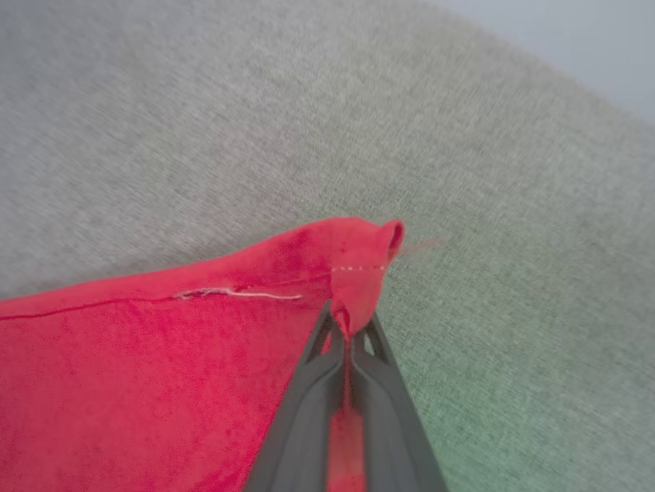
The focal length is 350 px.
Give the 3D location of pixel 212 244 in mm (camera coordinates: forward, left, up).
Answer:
(140, 45, 0)

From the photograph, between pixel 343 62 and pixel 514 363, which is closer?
pixel 514 363

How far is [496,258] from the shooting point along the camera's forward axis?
5.51 inches

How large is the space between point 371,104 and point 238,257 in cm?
8.8

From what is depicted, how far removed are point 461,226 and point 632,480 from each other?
11.7cm

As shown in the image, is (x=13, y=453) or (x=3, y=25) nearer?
(x=13, y=453)

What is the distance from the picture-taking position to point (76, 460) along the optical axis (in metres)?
0.118

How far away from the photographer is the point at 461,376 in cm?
13.1

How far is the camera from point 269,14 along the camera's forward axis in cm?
16.5

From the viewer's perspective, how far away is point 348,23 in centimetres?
16.2

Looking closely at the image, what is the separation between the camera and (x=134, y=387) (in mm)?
122

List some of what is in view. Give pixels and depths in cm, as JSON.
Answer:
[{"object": "garment", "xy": [101, 390], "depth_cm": 12.3}]

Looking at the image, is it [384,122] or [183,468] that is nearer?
[183,468]

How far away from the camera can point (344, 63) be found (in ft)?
0.520

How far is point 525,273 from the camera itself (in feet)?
0.456

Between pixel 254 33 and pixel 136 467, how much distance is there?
0.180 metres

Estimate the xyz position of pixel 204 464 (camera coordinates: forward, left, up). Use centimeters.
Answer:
(11.7, 4.1, -7.3)
